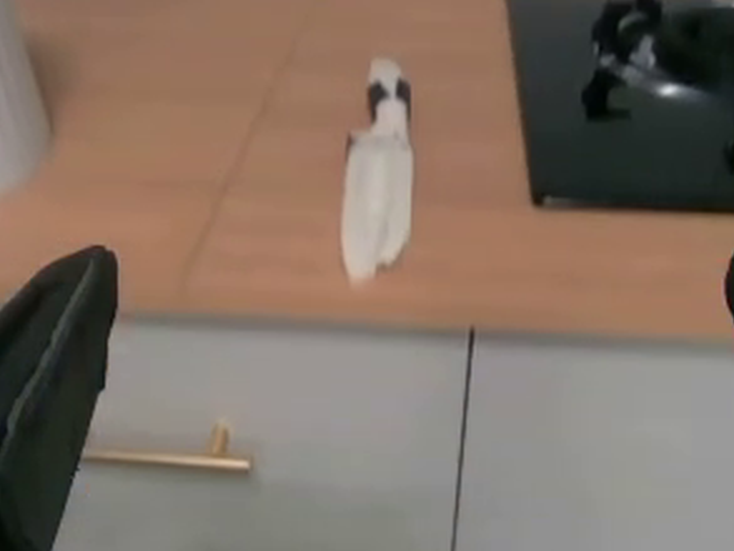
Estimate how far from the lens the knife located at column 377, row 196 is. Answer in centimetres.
Roughly 48.6 cm.
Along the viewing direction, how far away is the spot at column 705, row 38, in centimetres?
Roughly 65.6 cm.
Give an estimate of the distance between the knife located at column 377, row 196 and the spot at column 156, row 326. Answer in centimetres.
Roughly 14.8 cm.
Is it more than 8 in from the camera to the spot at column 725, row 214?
Yes.
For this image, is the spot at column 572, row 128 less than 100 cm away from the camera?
Yes.
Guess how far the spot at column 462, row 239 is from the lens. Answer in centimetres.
Roughly 47.2 cm.
